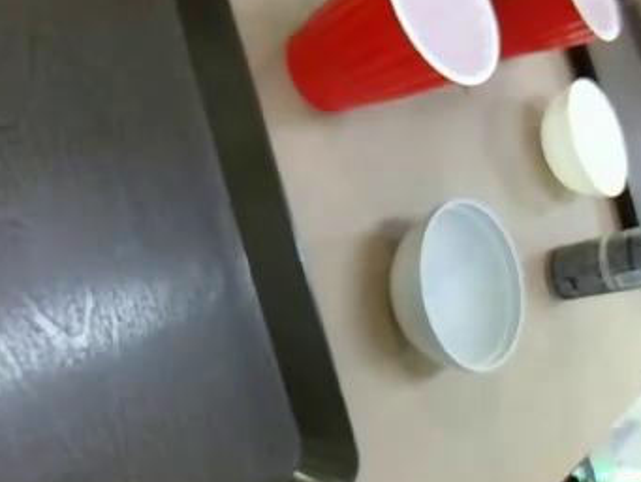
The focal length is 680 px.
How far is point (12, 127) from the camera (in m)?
0.300
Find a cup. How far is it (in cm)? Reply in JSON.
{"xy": [367, 63], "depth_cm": 37.9}
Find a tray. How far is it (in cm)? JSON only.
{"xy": [25, 345], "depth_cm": 29.2}
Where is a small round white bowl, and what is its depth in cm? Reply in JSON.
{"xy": [455, 272], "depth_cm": 48.9}
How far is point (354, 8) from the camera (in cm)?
36.8
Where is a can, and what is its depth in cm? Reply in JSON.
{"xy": [638, 257], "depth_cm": 52.6}
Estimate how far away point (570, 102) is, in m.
0.616
